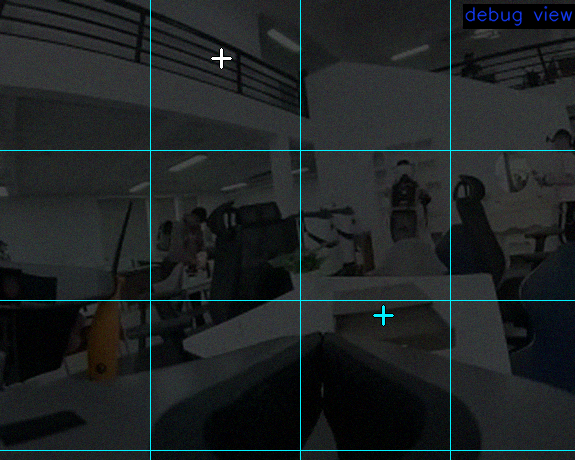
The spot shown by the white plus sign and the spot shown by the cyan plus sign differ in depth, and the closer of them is the spot shown by the cyan plus sign.
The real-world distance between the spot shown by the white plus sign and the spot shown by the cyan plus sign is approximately 3.96 metres.
